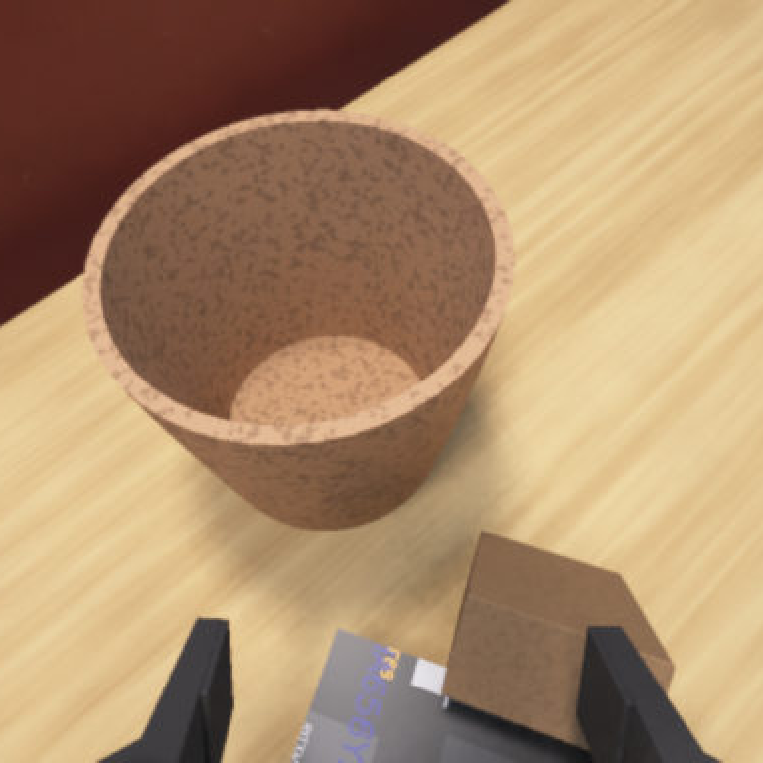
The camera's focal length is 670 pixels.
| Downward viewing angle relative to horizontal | 59 deg |
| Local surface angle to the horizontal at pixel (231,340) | 81 deg |
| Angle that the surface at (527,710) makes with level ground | 31 deg |
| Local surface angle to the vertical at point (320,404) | 90 deg |
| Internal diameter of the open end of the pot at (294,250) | 10.9 cm |
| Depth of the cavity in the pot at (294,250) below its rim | 10.0 cm |
